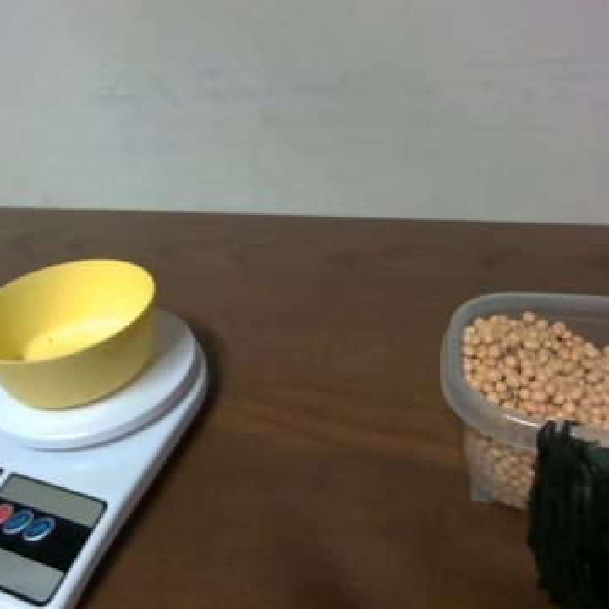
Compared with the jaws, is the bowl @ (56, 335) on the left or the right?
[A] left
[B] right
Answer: A
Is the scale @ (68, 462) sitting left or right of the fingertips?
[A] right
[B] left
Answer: B
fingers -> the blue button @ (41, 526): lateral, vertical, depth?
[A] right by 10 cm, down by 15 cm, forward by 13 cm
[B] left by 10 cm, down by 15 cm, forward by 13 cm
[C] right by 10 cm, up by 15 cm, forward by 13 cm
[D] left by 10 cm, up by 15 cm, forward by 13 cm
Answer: B
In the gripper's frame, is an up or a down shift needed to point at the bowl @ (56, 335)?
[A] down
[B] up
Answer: A
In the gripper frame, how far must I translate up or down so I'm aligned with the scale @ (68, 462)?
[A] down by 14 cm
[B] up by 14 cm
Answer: A
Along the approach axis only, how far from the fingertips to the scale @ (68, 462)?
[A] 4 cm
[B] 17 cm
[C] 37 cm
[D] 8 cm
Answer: B
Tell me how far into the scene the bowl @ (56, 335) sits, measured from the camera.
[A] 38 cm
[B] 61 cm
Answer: A
